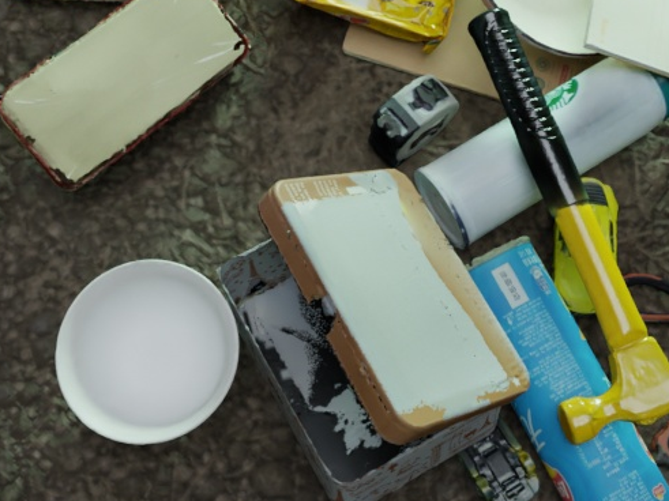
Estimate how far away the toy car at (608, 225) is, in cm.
91.3
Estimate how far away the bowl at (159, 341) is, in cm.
83.7
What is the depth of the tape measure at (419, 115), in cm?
91.9
